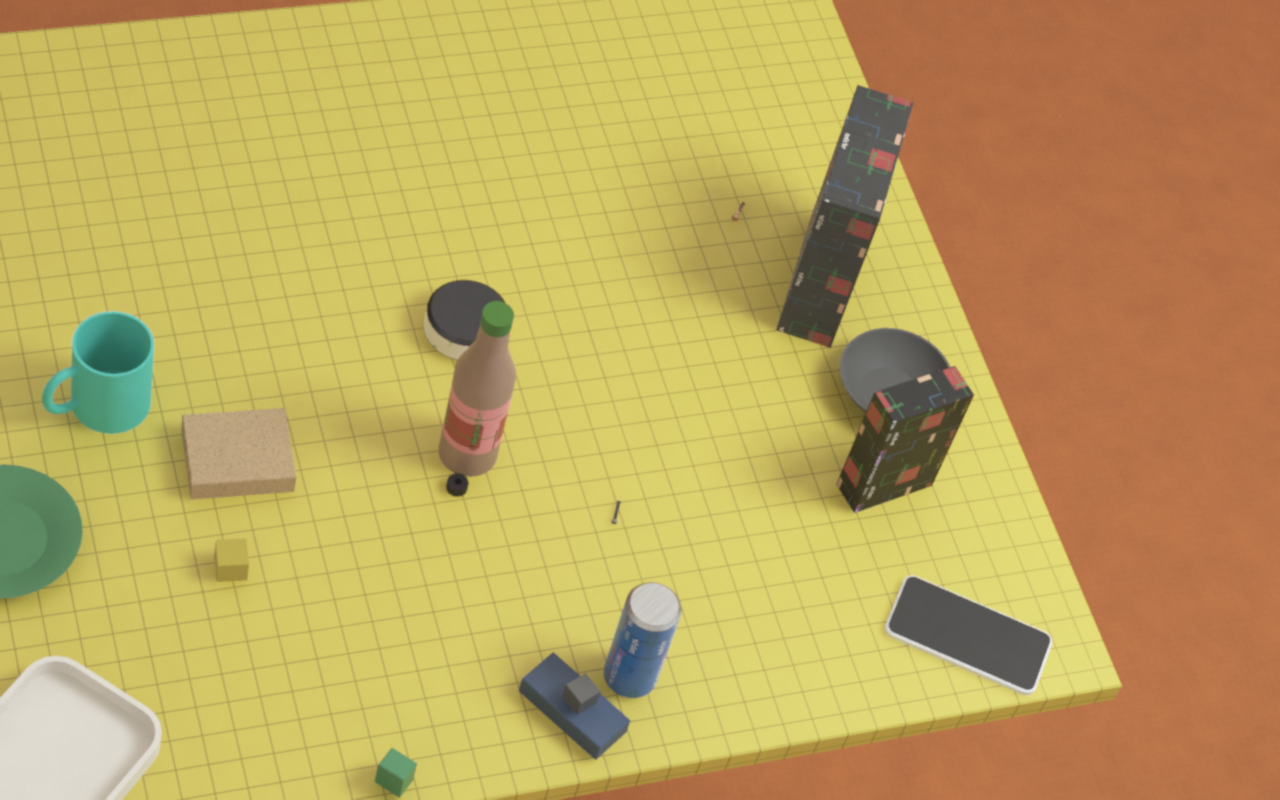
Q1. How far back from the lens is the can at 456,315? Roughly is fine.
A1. ~288 cm.

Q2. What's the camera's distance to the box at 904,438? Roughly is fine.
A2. ~278 cm.

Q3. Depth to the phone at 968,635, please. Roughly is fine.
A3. ~279 cm.

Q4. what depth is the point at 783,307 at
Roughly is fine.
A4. ~297 cm.

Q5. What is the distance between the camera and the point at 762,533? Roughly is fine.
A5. ~283 cm.

